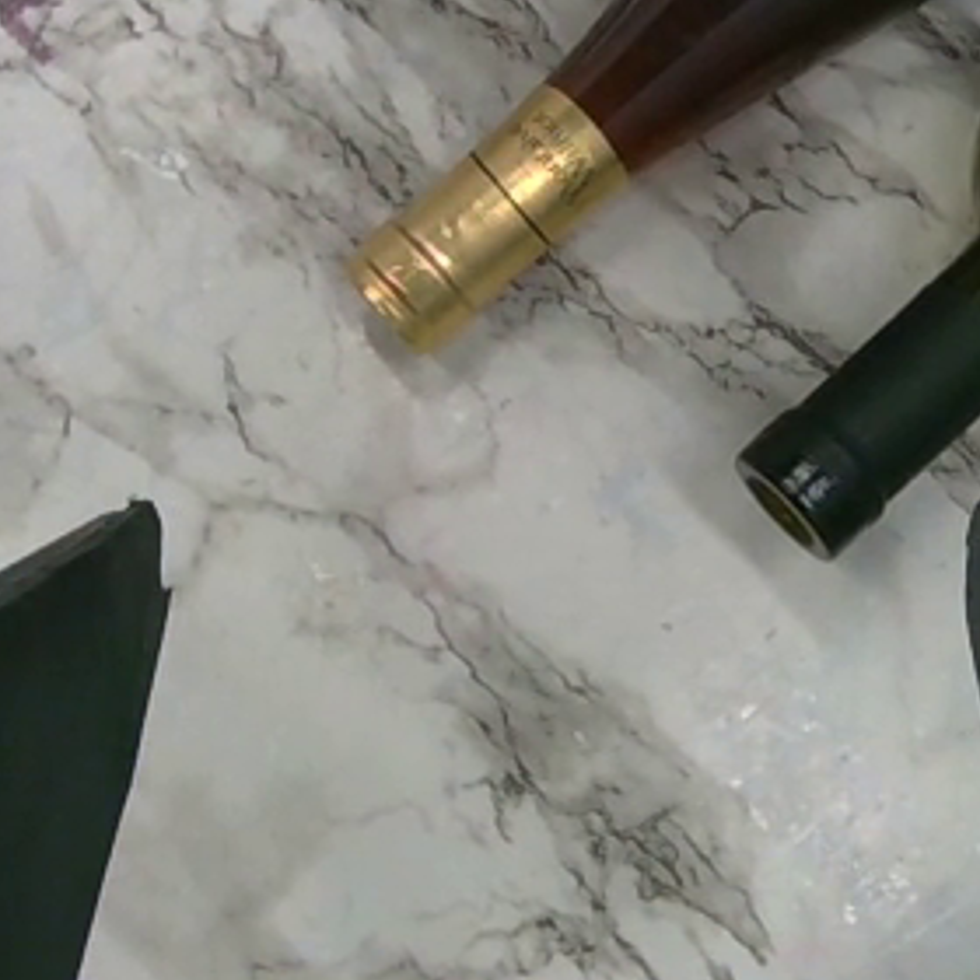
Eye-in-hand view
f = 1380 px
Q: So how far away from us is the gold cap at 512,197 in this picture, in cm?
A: about 29.9 cm
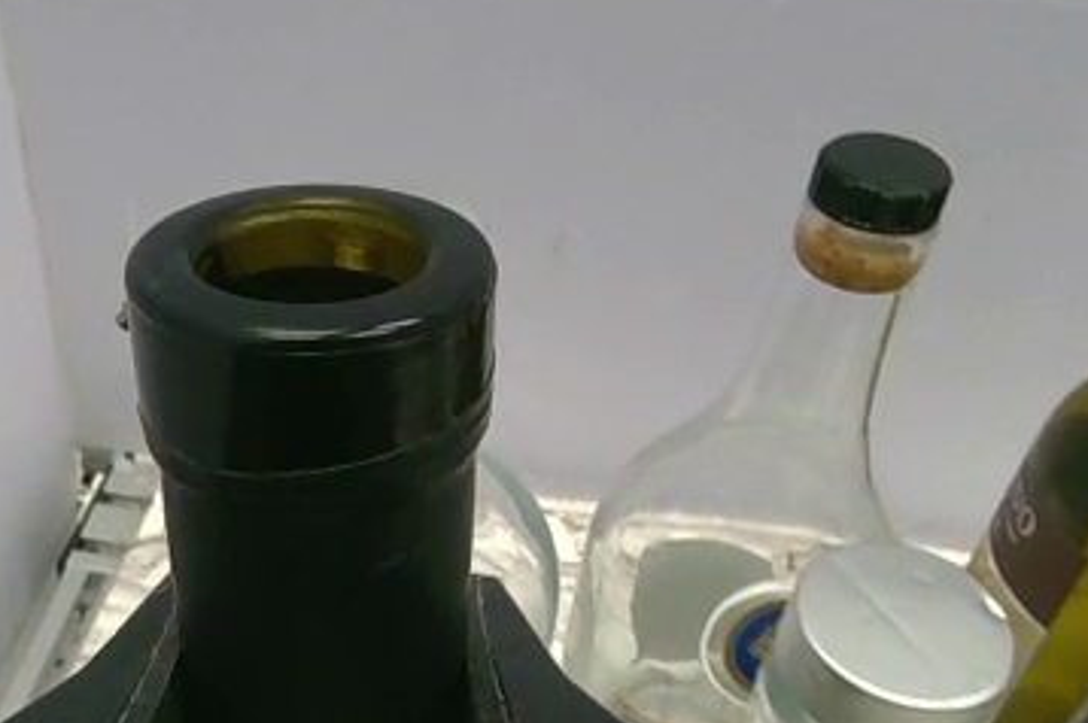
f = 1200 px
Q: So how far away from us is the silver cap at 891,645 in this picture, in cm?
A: about 17.7 cm
